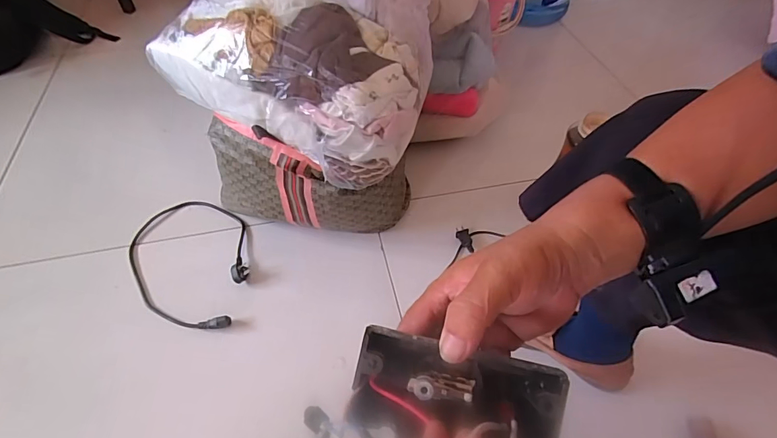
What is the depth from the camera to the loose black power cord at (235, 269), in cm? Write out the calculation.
Edge pixels: (190, 200), (191, 328)
Physical span parallel to the image plane ~ 24.2 cm
Span in the image = sqrt((191 - 190)**2 + (328 - 200)**2) = 128 px
Focal length ~ 420 px
Depth = focal length * physical span / span in the image = 420 * 24.2 / 128 = 79.4 cm
